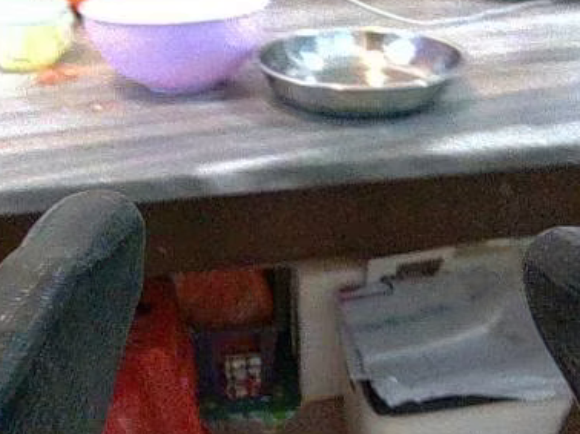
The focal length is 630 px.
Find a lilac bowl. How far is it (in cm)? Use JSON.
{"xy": [177, 37], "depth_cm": 42.7}
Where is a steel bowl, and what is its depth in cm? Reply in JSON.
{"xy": [367, 71], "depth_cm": 49.8}
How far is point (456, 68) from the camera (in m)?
0.450
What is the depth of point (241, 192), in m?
0.373
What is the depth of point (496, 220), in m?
0.427
